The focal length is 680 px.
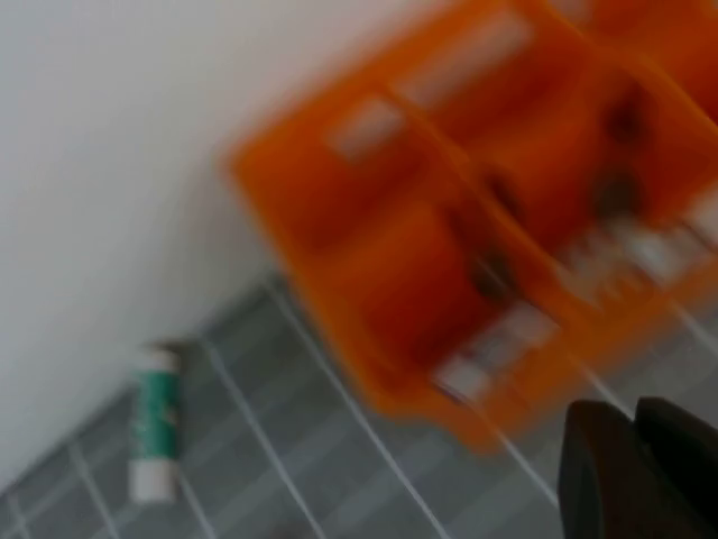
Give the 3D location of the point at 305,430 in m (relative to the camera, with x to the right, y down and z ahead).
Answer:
(-0.025, 0.078, 0.346)

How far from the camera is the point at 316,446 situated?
34.1 centimetres

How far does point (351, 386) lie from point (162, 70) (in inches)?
6.92

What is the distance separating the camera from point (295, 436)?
34.7 centimetres

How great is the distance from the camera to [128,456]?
387 millimetres

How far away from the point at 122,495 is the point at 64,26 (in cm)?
25.8

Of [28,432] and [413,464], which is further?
[28,432]

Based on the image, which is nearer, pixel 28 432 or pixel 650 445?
pixel 650 445

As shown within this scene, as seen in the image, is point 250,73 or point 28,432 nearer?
point 250,73

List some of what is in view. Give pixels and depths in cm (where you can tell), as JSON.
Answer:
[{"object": "green-and-white tube", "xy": [156, 421], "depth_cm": 38.0}, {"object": "blurred holder", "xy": [450, 225]}]

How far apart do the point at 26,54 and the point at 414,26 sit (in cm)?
15.7

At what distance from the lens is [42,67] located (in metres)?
0.232

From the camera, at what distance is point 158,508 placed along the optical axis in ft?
1.204

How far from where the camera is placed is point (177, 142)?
0.931 feet

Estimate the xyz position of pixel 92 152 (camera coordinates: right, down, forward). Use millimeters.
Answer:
(-103, -50, 267)

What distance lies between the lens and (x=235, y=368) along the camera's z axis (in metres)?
0.375

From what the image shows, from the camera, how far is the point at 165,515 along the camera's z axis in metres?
0.364

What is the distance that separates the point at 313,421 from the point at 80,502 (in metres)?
0.152
